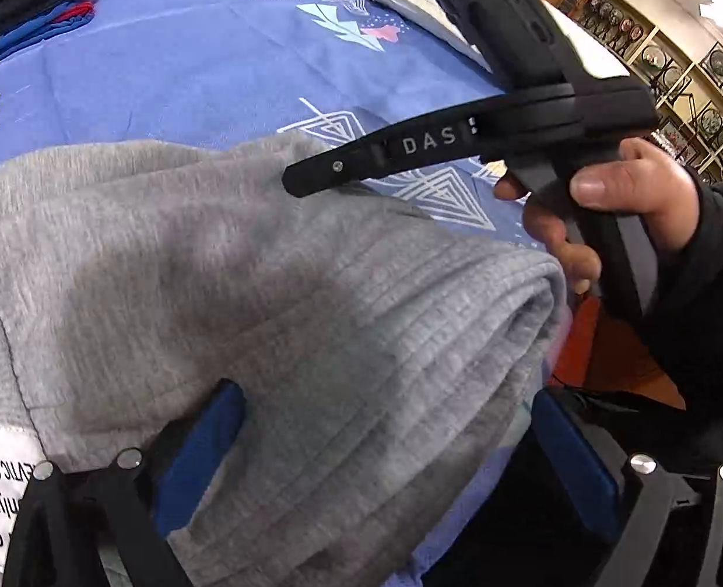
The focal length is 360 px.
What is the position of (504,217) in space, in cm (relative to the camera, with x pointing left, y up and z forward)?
(-11.3, 6.1, 26.7)

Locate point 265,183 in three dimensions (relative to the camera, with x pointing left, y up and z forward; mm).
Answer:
(43, 48, 151)

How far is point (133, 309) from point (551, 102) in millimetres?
162

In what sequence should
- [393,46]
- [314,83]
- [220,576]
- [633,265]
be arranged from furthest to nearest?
[393,46] > [314,83] > [633,265] > [220,576]

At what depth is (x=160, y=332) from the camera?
108mm

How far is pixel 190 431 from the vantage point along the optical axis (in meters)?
0.081

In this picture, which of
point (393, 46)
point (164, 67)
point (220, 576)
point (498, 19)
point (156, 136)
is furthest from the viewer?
point (393, 46)

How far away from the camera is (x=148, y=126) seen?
20.5 centimetres

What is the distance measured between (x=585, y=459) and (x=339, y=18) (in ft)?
2.035

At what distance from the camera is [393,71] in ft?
1.274

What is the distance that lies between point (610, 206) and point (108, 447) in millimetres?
210

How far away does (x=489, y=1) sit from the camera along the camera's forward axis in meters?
0.099

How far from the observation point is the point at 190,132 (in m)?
0.217

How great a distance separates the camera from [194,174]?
0.423ft

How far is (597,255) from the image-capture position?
0.147 meters

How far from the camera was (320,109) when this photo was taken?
282 mm

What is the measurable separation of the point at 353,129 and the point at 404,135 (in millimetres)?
183

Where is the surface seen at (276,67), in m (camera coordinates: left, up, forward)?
(0.088, 0.222, 0.298)

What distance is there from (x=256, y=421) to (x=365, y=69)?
0.400 meters

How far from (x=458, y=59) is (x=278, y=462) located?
64.0 cm

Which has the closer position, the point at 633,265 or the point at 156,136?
the point at 633,265

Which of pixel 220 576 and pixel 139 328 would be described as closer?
pixel 220 576

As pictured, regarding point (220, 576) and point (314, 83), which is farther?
point (314, 83)
